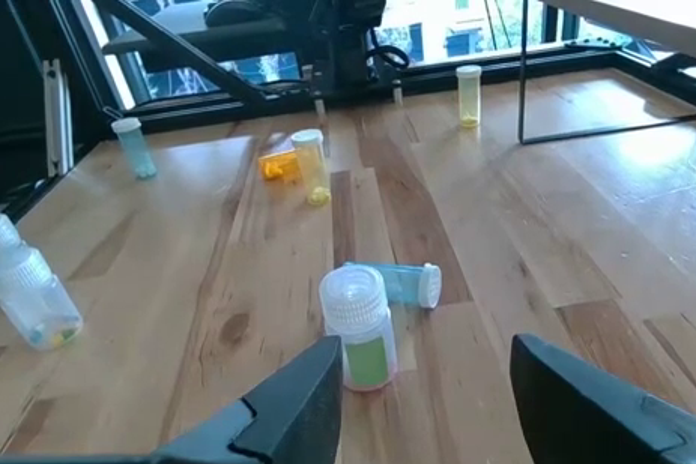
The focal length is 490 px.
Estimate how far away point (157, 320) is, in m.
0.326
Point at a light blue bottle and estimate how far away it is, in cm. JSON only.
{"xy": [127, 126], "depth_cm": 52.6}
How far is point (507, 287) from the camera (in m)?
0.316
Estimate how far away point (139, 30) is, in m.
0.601
